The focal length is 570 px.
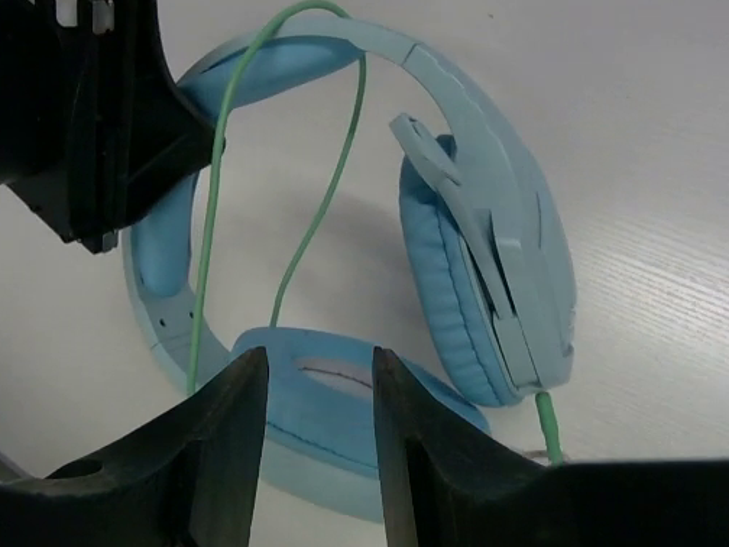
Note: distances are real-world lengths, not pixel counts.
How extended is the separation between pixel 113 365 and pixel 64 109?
12.10 inches

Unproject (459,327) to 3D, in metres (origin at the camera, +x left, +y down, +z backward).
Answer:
(-0.037, 0.021, -0.225)

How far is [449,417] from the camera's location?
0.095 m

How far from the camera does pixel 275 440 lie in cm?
20.4

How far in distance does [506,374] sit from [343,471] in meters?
0.077

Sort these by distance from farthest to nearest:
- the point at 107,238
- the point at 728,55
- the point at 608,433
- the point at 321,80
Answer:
the point at 321,80 > the point at 728,55 > the point at 608,433 > the point at 107,238

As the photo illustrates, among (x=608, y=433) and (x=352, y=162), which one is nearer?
(x=608, y=433)

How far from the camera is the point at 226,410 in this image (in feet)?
0.329

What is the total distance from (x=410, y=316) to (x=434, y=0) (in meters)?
0.229

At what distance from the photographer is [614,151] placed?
36.1cm

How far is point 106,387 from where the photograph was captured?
0.429m

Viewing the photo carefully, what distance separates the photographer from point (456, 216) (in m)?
0.212

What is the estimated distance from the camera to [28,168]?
17.5 cm

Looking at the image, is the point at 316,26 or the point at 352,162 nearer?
the point at 316,26

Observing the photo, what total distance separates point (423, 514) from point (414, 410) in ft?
0.092

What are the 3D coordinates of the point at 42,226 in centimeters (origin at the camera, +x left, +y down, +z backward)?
(27.6, -4.0, -47.8)

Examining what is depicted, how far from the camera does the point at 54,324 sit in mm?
454
